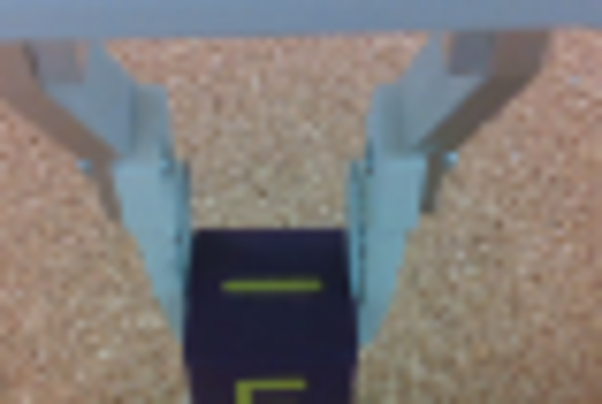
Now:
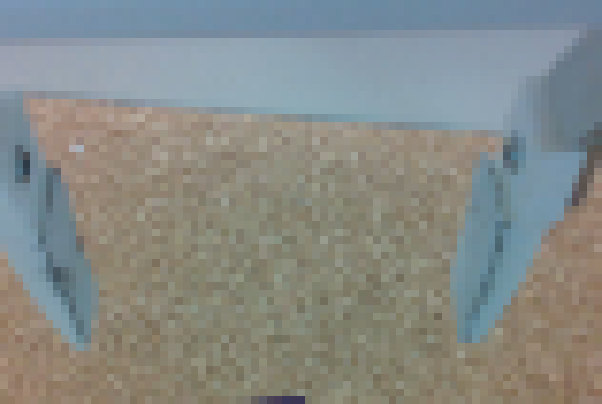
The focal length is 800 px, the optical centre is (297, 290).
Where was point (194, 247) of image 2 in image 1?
[218, 133]
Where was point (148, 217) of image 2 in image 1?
[168, 97]
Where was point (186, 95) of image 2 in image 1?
out of view
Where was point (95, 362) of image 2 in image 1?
[93, 250]
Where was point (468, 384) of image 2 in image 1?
[530, 302]
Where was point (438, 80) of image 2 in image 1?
out of view
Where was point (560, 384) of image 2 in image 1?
out of view
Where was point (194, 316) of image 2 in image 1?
[211, 207]
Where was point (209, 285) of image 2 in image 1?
[231, 175]
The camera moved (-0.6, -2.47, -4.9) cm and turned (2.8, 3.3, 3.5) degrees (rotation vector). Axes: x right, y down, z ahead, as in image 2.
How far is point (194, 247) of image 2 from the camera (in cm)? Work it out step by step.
In image 1: (218, 133)
Lens distortion: small
Without the rotation = (218, 133) rotated by (-2.8, -3.3, -3.5) degrees = (164, 179)
Parallax in y = 179 - 247 = -68 px
Pixels from centre = 179 - 290 = -111 px
Depth = (focal length * move down - pixels from centre * move ahead) / parallax = (800 * (-2.47) - (-111) * (-4.9)) / (-68) = (-1976 - 543.9) / (-68) = -2519.9 / (-68) = 37.1 cm
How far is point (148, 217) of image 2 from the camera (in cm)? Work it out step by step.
In image 1: (168, 97)
Lens distortion: small
Without the rotation = (168, 97) rotated by (-2.8, -3.3, -3.5) degrees = (111, 146)
Parallax in y = 146 - 217 = -71 px
Pixels from centre = 146 - 290 = -144 px
Depth = (focal length * move down - pixels from centre * move ahead) / parallax = (800 * (-2.47) - (-144) * (-4.9)) / (-71) = (-1976 - 705.6) / (-71) = -2681.6 / (-71) = 37.8 cm
